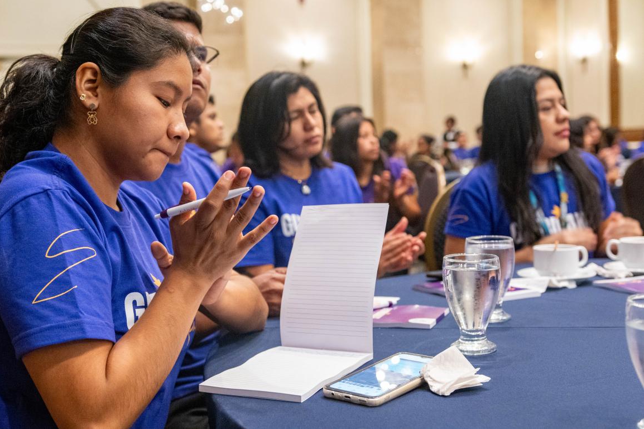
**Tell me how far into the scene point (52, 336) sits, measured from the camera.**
Roughly 1.21 metres

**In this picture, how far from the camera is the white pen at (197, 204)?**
Roughly 1.31 metres

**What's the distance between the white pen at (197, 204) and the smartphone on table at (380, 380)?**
Roughly 0.32 metres

